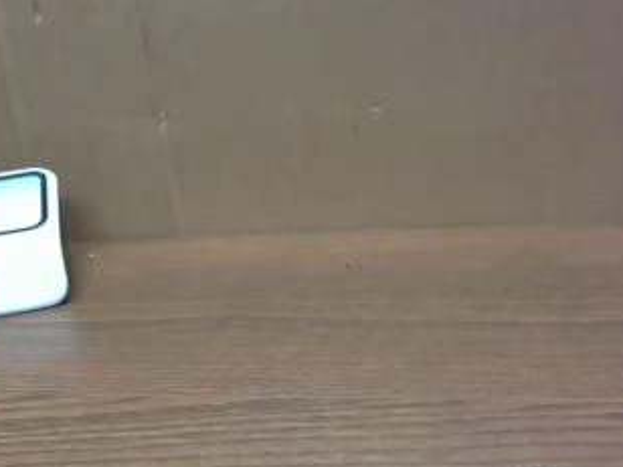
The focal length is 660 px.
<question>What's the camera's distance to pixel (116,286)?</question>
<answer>0.557 m</answer>
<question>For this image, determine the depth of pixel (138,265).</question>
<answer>0.589 m</answer>
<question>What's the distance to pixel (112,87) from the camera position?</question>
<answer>0.593 m</answer>
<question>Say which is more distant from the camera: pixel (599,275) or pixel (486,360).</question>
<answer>pixel (599,275)</answer>
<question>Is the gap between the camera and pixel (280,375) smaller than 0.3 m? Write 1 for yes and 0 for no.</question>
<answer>0</answer>
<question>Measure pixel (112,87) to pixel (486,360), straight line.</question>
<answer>0.396 m</answer>
